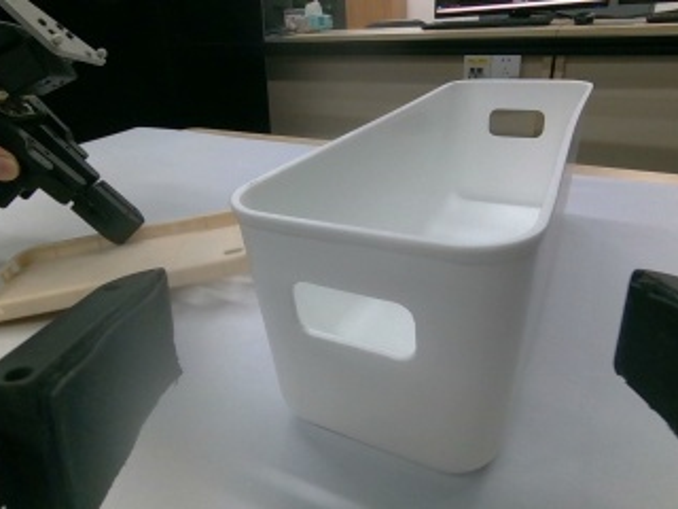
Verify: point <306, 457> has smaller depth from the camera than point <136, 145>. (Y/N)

Y

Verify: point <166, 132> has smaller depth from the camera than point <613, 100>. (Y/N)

Y

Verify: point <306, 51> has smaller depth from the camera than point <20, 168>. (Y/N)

N

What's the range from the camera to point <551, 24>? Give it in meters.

Approx. 1.401 meters

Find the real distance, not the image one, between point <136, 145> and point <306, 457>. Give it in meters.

Approx. 0.575 meters

